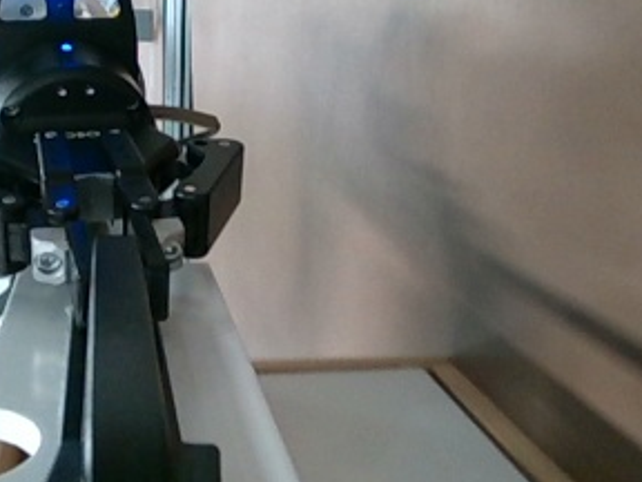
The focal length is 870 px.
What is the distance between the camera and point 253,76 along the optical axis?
86.7 centimetres

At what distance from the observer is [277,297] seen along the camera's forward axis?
0.77 metres

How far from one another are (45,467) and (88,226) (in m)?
0.09

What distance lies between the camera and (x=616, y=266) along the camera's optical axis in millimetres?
287

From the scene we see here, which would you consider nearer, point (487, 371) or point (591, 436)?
point (591, 436)

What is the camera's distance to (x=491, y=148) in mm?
369

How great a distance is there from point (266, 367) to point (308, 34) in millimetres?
334

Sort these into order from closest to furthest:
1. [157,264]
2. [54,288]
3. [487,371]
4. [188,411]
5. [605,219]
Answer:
[188,411], [157,264], [54,288], [605,219], [487,371]

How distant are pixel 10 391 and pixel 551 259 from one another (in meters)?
0.20

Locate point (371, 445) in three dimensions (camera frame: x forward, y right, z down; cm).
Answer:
(32.1, 1.7, 7.3)

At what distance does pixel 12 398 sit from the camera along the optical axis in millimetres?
209

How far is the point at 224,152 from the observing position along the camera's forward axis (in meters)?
0.33

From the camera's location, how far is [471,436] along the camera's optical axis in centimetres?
33.4

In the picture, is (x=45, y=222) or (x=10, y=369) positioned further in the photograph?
(x=45, y=222)

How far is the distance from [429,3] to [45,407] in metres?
0.30

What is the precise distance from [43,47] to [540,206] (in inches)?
7.58

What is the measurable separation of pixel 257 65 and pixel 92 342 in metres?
0.70

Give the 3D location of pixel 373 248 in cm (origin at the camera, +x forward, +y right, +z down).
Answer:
(51.6, 2.9, 0.4)

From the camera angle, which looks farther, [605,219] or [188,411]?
[605,219]

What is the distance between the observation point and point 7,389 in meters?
0.21

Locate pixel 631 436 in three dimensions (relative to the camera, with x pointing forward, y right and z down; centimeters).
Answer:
(28.0, 9.3, 5.8)

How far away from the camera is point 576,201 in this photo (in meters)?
0.31

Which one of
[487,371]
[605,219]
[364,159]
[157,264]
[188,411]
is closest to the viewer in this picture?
[188,411]
